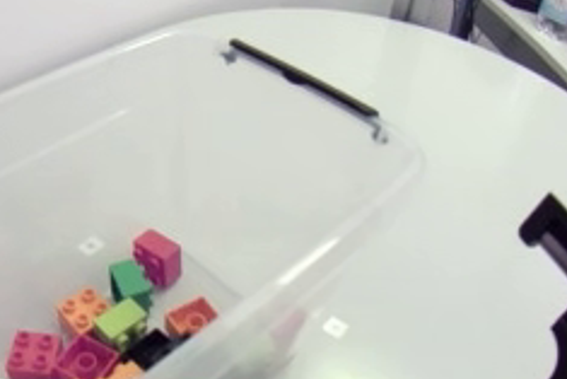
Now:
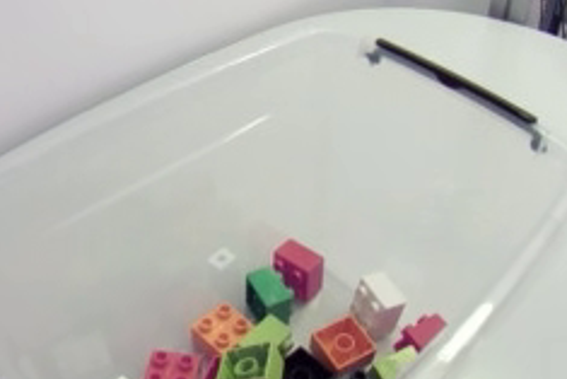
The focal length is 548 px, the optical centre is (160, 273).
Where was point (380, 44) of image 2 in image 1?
[233, 45]
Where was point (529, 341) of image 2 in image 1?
[391, 325]
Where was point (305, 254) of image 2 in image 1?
[163, 243]
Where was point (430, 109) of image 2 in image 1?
[278, 105]
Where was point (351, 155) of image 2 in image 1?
[209, 148]
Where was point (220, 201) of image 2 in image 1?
[79, 190]
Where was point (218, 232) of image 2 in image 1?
[78, 219]
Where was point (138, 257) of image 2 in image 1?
[1, 240]
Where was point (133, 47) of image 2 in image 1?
[29, 43]
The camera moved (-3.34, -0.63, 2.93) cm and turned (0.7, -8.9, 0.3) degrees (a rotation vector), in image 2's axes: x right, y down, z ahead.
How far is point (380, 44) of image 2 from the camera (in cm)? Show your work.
In image 1: (233, 45)
Lens distortion: too large to triangulate
Depth: about 28.1 cm
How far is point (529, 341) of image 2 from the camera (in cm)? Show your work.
In image 1: (391, 325)
Lens distortion: too large to triangulate
Depth: about 34.0 cm
